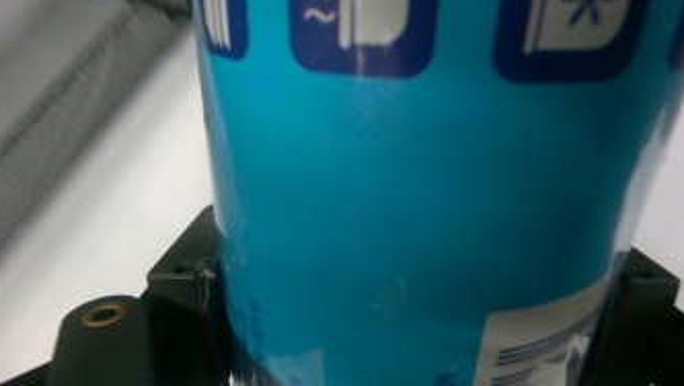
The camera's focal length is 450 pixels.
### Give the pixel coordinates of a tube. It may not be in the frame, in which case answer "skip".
(422, 214)

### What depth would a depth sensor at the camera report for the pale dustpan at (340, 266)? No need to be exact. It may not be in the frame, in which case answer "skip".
skip

